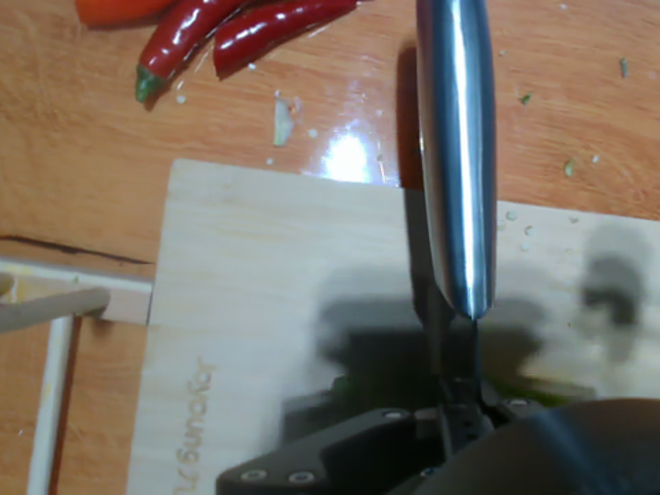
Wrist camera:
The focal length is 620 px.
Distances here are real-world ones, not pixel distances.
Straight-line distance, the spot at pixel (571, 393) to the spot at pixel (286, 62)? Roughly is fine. 19cm.
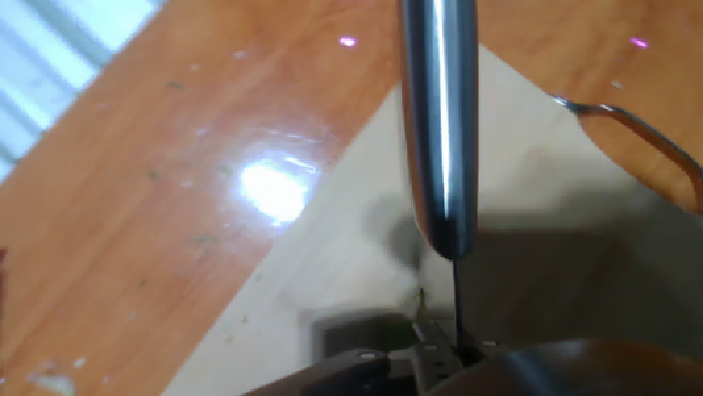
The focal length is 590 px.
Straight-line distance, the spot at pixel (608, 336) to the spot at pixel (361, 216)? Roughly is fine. 13cm.
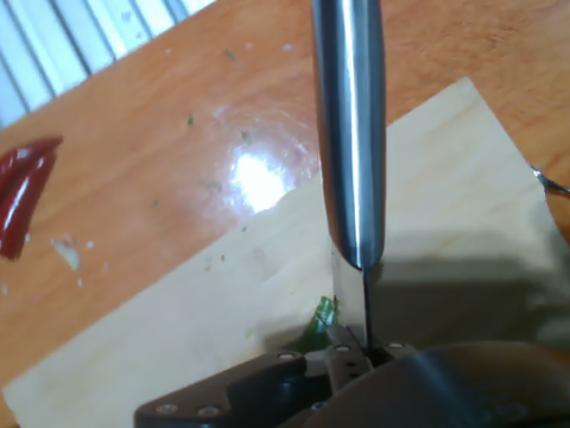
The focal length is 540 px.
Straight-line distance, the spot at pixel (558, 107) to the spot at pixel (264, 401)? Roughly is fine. 28cm.
